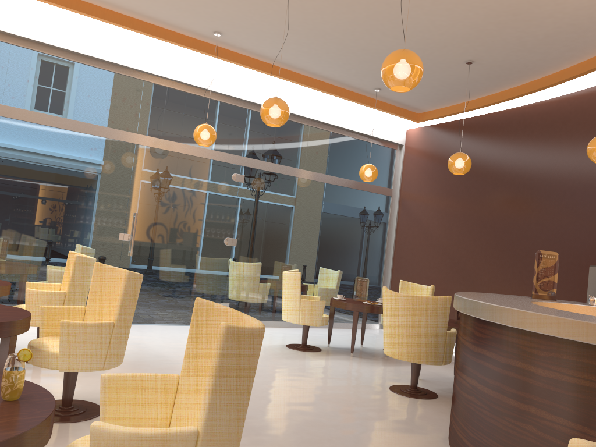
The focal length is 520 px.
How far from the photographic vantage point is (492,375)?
115 inches

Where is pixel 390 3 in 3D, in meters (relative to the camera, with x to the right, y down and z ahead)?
(0.99, -2.34, 5.50)

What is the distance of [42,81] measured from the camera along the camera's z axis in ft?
21.4

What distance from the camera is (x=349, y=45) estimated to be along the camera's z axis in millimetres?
6707

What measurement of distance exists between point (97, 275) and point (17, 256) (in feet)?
10.2

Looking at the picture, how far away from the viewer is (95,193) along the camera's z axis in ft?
22.6

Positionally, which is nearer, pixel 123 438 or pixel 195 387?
pixel 123 438

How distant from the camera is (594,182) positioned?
6440 mm

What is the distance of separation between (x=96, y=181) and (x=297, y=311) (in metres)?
3.17

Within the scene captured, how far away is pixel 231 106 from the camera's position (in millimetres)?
7938

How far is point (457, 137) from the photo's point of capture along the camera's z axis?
874 cm

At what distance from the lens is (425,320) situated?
15.9ft

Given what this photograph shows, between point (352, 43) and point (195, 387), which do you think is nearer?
point (195, 387)

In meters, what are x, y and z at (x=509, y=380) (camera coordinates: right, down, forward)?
(1.15, 0.85, 2.79)

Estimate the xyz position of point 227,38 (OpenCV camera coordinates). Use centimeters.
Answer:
(-95, -248, 693)

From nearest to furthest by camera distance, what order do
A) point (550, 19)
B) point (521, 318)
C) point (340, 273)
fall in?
1. point (521, 318)
2. point (550, 19)
3. point (340, 273)

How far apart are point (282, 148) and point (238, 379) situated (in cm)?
693

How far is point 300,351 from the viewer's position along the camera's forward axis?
6643 mm

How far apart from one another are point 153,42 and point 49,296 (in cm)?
395

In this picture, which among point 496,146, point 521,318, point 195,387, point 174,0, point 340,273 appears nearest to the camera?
point 195,387

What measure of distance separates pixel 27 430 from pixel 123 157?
6011 mm

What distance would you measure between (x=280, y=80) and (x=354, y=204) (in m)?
2.61

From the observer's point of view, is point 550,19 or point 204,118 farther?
point 204,118
